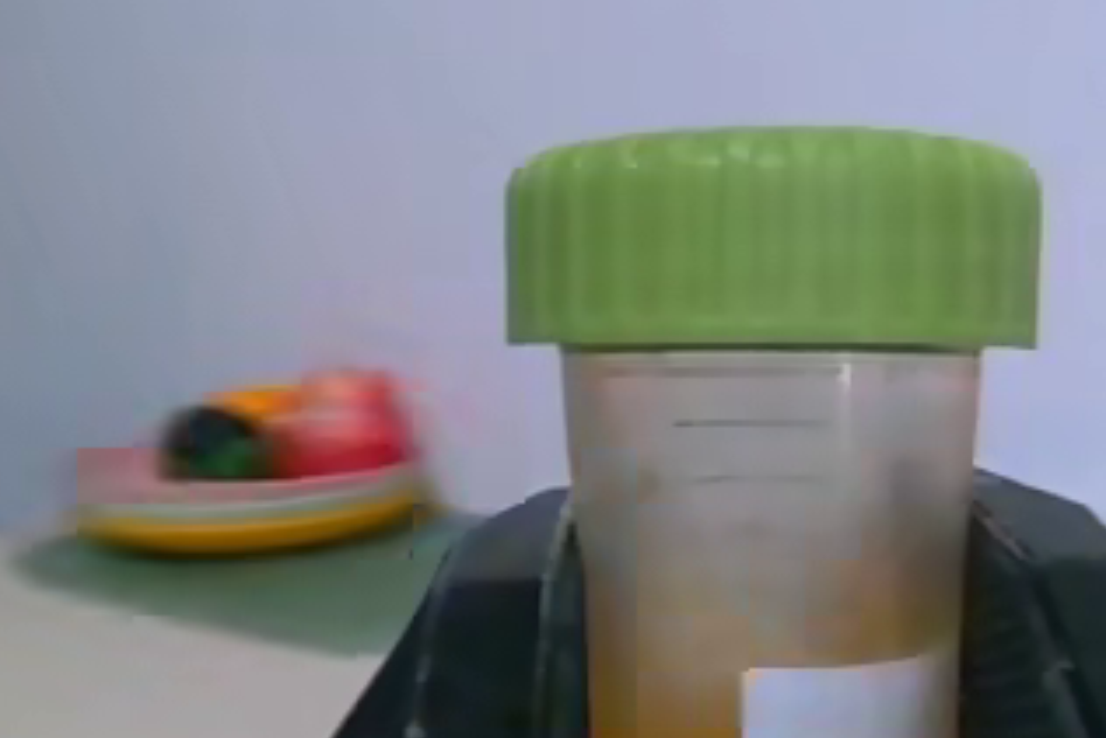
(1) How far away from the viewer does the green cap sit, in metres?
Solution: 0.078 m
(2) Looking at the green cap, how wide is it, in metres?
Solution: 0.012 m
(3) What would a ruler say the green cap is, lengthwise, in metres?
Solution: 0.033 m
